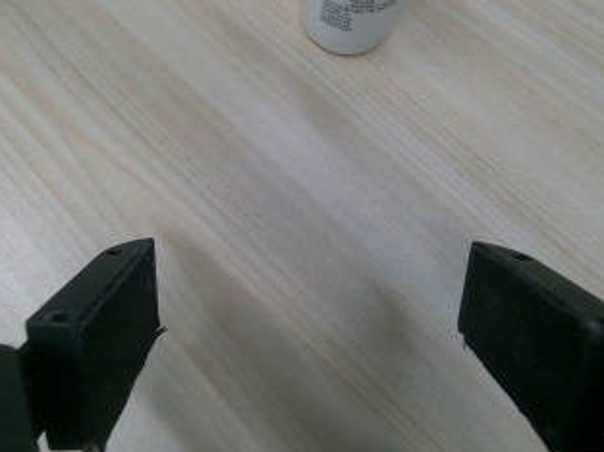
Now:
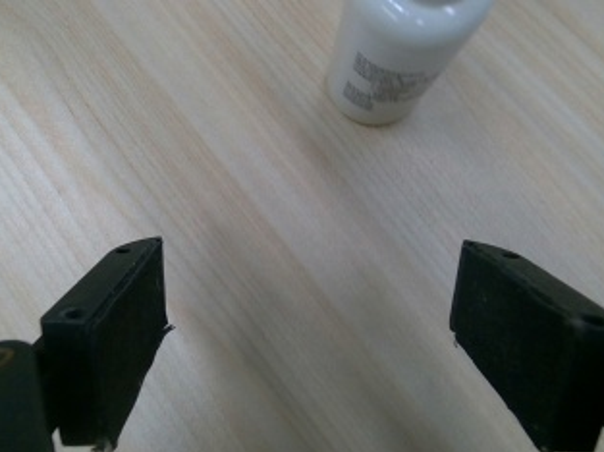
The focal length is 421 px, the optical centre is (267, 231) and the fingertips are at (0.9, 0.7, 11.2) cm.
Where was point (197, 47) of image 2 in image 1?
[174, 5]
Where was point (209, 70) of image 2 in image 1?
[188, 23]
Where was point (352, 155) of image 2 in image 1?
[338, 84]
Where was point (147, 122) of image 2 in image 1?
[132, 74]
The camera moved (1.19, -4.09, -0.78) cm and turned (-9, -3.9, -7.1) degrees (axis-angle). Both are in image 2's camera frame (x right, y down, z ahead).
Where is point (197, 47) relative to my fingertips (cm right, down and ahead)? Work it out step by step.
Match in image 1: (174, 5)
Lens distortion: small
Without the rotation = (174, 5) rotated by (9, 3.9, 7.1) degrees = (231, -95)
Disparity in y = -95 - 47 = -142 px
Pixels from centre = -95 - 231 = -326 px
Depth = (focal length * move down - pixels from centre * move ahead) / disparity = (421 * (-4.09) - (-326) * (-0.78)) / (-142) = (-1721.89 - 254.28) / (-142) = -1976.17 / (-142) = 13.9 cm
Right of the camera = (x - centre x) * depth / focal length = (197 - 267) * 13.9 / 421 = -2.3 cm
Down from the camera = (y - centre y) * depth / focal length = (47 - 231) * 13.9 / 421 = -6.1 cm
From the fingertips = (right, down, depth) - fingertips = (-2.3, -6.1, 13.9) - (0.9, 0.7, 11.2) = (-3.2, -6.8, 2.7) cm
If I closed now, would that point be between the fingertips? no
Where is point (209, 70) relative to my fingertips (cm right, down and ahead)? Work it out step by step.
Match in image 1: (188, 23)
Lens distortion: small
Without the rotation = (188, 23) rotated by (9, 3.9, 7.1) degrees = (244, -72)
Disparity in y = -72 - 70 = -142 px
Pixels from centre = -72 - 231 = -303 px
Depth = (focal length * move down - pixels from centre * move ahead) / disparity = (421 * (-4.09) - (-303) * (-0.78)) / (-142) = (-1721.89 - 236.34) / (-142) = -1958.23 / (-142) = 13.8 cm
Right of the camera = (x - centre x) * depth / focal length = (209 - 267) * 13.8 / 421 = -1.9 cm
Down from the camera = (y - centre y) * depth / focal length = (70 - 231) * 13.8 / 421 = -5.3 cm
From the fingertips = (right, down, depth) - fingertips = (-1.9, -5.3, 13.8) - (0.9, 0.7, 11.2) = (-2.8, -6.0, 2.6) cm
If I closed now, would that point be between the fingertips? no
